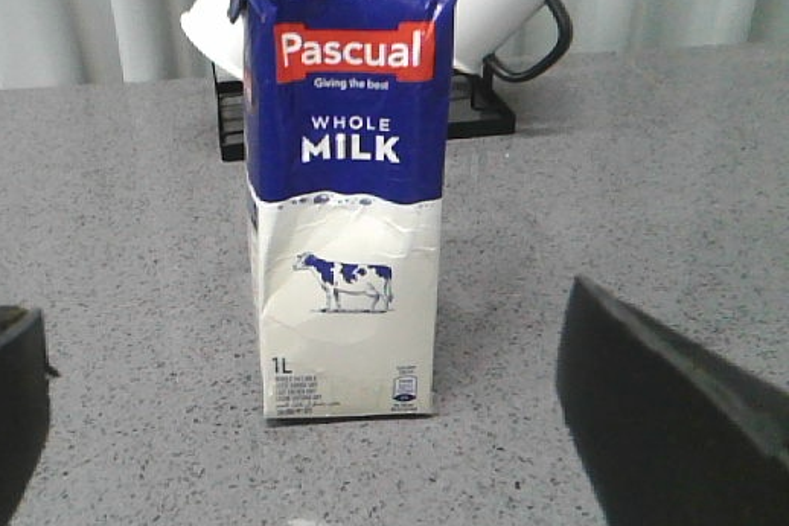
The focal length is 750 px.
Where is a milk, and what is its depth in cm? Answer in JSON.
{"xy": [348, 52], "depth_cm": 25.4}
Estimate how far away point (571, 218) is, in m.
0.471
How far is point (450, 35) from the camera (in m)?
0.252
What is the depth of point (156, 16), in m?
0.692
